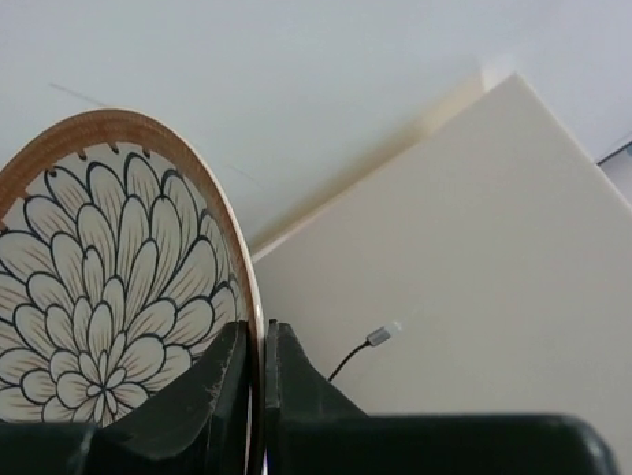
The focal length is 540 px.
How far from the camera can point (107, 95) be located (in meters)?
0.504

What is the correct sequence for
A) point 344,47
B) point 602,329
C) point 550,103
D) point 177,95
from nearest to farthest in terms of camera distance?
point 177,95, point 344,47, point 602,329, point 550,103

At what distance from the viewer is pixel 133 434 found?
71 millimetres

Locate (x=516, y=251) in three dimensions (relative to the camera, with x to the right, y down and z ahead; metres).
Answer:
(0.291, 0.021, 0.798)

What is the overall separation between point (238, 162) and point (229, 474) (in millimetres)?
656

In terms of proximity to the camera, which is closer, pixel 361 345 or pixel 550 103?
pixel 361 345

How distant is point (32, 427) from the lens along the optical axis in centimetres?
3.2

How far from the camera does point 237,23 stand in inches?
20.42

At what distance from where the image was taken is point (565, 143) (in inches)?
31.41

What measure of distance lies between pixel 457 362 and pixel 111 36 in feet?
2.067

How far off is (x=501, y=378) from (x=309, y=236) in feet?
1.242

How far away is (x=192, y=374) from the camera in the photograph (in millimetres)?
101

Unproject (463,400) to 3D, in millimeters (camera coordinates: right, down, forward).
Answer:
(216, 240, 789)

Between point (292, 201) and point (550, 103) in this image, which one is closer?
point (292, 201)

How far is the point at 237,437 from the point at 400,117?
79.6cm

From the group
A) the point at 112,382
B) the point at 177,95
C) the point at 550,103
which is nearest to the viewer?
the point at 112,382

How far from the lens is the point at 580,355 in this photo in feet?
2.434

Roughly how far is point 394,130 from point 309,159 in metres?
0.158

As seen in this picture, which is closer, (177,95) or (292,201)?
(177,95)

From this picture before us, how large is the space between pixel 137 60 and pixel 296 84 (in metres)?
0.210

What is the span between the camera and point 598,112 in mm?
1347

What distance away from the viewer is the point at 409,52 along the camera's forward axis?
0.714 m

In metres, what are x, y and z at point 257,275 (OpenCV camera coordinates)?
(-0.105, 0.069, 0.956)
